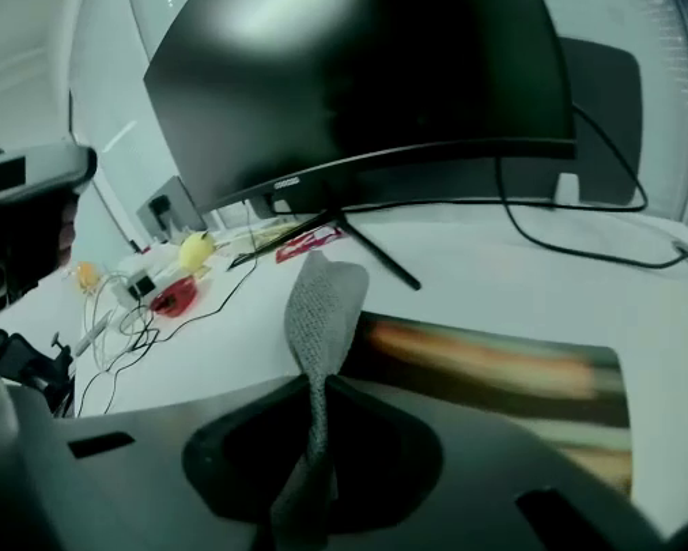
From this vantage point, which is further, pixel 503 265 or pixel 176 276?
pixel 176 276

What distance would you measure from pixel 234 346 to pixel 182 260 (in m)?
0.313

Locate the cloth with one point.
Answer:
(325, 299)

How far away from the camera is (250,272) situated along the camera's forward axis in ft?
1.063

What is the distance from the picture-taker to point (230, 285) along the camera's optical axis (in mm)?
309

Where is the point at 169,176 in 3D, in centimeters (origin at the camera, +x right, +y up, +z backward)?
(-69.6, 41.5, -60.7)

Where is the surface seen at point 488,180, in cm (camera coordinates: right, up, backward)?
(23.8, 15.2, -28.8)

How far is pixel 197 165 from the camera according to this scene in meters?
0.312

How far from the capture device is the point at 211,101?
21.4 cm

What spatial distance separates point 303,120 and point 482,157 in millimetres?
185

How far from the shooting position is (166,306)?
0.267 metres

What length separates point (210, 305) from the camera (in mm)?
276

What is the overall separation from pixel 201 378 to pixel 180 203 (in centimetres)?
77.1

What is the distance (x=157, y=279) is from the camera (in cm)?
36.3

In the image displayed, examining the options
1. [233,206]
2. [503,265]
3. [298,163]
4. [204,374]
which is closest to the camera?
[204,374]

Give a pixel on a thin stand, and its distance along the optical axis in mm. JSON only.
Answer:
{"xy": [360, 240], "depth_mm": 281}

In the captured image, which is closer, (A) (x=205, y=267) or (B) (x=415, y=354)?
(B) (x=415, y=354)

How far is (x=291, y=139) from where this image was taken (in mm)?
217

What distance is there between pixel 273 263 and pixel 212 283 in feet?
0.423
